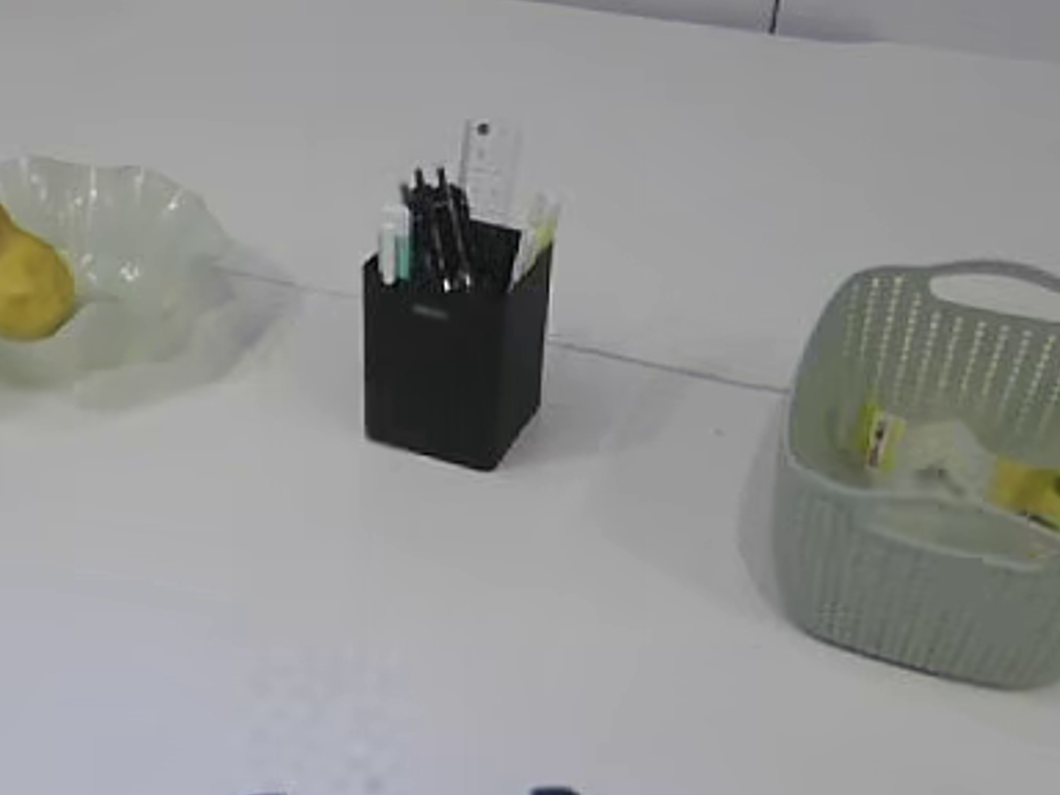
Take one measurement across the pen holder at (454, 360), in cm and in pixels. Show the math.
Real span ~ 9.2 cm
Edges: (364, 363), (541, 359)
Apparent span = sqrt((541 - 364)**2 + (363 - 359)**2) = 177 px
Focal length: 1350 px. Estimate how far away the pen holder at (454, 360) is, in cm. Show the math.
Depth = focal length * real span / apparent span = 1350 * 9.2 / 177 = 70.2 cm
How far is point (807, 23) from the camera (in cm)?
118.6
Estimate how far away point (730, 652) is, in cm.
59.5
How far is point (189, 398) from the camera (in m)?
0.751
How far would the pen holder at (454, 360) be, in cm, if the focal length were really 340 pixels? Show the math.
Depth = focal length * real span / apparent span = 340 * 9.2 / 177 = 17.7 cm
